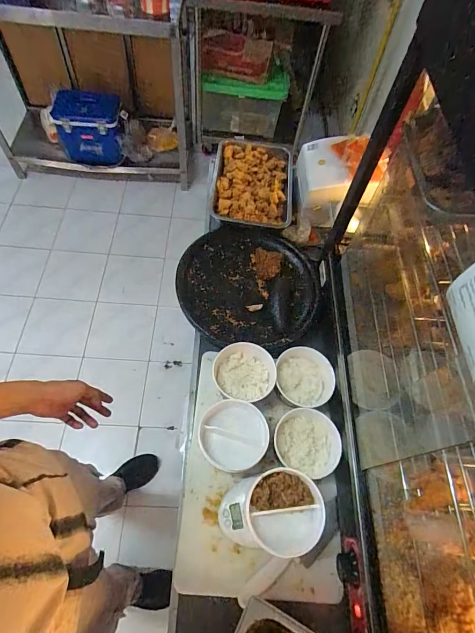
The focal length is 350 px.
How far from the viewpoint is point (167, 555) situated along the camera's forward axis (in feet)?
3.986

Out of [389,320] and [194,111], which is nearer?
[389,320]

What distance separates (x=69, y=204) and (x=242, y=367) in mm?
1847

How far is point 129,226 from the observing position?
2.027 m

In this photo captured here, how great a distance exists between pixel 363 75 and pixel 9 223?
6.987 feet

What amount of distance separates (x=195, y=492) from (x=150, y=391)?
0.940 m

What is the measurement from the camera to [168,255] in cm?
194.2

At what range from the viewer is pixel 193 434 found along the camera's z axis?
699 millimetres

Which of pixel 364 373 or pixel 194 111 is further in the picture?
pixel 194 111

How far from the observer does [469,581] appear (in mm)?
439

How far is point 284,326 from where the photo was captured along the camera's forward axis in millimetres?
828

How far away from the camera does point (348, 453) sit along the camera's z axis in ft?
2.114

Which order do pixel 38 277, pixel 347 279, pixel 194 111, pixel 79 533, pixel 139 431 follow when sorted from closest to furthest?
1. pixel 79 533
2. pixel 347 279
3. pixel 139 431
4. pixel 38 277
5. pixel 194 111

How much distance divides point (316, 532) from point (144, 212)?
1.910 m

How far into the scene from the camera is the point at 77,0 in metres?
1.326

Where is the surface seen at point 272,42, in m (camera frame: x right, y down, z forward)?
(0.162, -1.275, 1.684)

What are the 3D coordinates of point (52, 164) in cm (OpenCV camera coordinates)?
(-108.0, -88.0, 207.6)

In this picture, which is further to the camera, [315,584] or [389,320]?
[389,320]

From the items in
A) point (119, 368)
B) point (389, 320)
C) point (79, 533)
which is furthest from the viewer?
point (119, 368)

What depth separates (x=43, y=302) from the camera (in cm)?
173.6

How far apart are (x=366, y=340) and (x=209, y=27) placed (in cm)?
185.0

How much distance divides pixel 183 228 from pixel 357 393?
1.583 m

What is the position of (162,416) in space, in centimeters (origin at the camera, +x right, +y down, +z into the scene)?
(-32.4, 43.3, 149.0)
